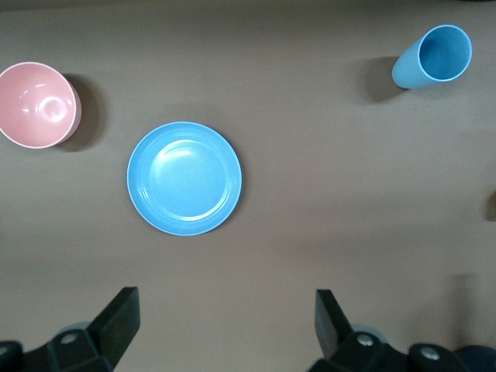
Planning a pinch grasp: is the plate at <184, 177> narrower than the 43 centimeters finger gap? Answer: yes
